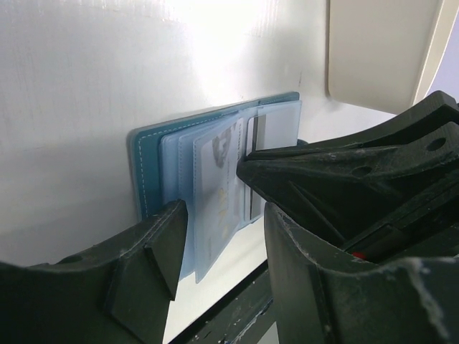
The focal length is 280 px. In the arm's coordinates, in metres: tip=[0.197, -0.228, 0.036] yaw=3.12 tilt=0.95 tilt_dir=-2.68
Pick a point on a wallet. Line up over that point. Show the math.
Wallet: at (185, 159)
Going straight down, the gripper lands at: (197, 189)
Gap right in the picture ≈ -0.005 m
Gap up in the picture ≈ 0.021 m
Picture right, in the arm's axes = (cos(yaw), sin(yaw)) = (cos(3.12), sin(3.12)) = (-1.000, 0.022)
Picture up, in the arm's axes = (-sin(yaw), cos(yaw)) = (-0.022, -1.000)
Move = gap right × picture right + gap up × picture up = -0.005 × (-1.000, 0.022) + 0.021 × (-0.022, -1.000) = (0.005, -0.021) m
Target = tip + move = (0.197, -0.228) + (0.005, -0.021) = (0.202, -0.249) m
Distance to move = √(0.005² + (-0.021)²) = 0.022 m
Already lined up (within 0.02 m)? 0.022 ≥ 0.02, so no
